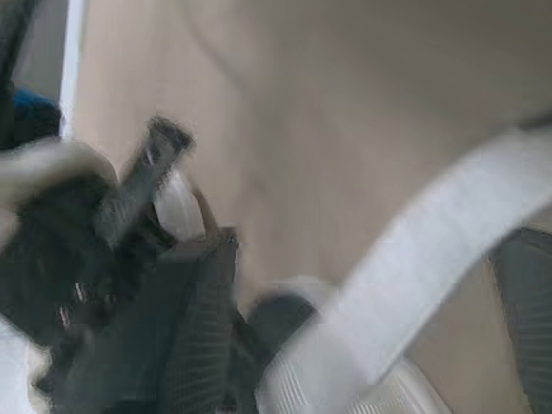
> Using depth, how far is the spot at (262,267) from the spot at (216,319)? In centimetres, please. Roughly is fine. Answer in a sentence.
My estimate is 14 centimeters.
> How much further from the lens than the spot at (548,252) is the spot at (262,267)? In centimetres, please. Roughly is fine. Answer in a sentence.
I'd say 15 centimeters.
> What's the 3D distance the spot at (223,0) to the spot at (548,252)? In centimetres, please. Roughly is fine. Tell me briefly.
About 23 centimeters apart.
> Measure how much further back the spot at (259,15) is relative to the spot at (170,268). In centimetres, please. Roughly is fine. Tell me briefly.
Something like 15 centimeters.
